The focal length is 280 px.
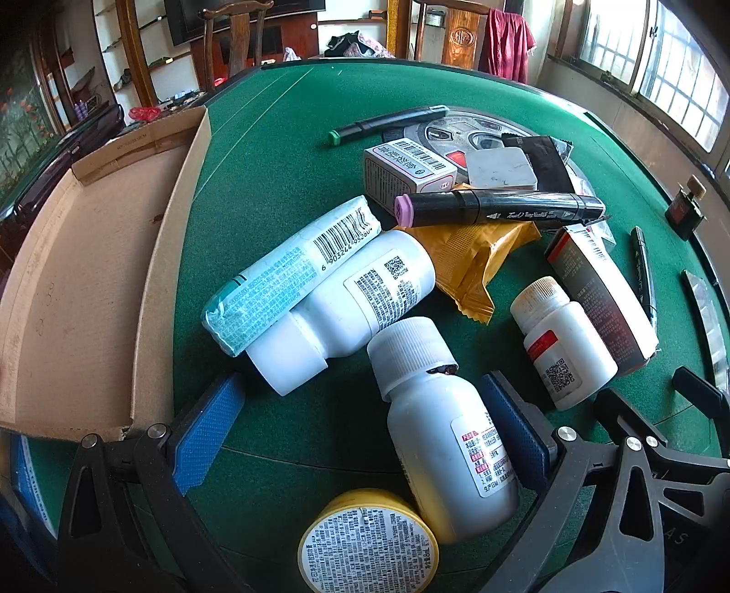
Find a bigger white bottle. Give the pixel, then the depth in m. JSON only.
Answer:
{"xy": [347, 310], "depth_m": 0.101}

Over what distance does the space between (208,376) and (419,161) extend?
16.0 cm

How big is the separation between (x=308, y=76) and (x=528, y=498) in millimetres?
594

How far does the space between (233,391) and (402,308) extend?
7.7 cm

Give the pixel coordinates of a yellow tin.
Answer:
(370,543)

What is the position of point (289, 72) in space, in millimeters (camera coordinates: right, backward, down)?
(-142, -412, -448)

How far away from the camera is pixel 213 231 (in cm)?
16.9

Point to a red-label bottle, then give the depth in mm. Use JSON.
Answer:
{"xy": [561, 342], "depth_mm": 94}

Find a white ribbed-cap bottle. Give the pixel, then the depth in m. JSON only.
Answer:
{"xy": [438, 434], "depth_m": 0.076}

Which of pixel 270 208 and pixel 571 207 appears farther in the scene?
pixel 270 208

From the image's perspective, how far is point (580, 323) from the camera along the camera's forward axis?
0.303 ft

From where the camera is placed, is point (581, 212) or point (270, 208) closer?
point (581, 212)

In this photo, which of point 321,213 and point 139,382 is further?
point 321,213

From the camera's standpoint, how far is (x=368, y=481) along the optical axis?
9.6 centimetres

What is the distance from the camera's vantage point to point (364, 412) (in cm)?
11.1

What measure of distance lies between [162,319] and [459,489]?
145 millimetres

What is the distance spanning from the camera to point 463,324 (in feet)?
0.435

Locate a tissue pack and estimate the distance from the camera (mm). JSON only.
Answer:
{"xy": [292, 274], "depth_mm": 91}

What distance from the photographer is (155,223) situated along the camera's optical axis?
16.9 cm

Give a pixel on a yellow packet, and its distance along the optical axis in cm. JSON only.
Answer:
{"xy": [470, 260], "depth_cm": 12.2}

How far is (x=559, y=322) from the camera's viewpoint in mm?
97

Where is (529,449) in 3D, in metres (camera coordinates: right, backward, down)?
(0.051, -0.066, 0.046)

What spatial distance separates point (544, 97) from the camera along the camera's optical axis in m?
0.421
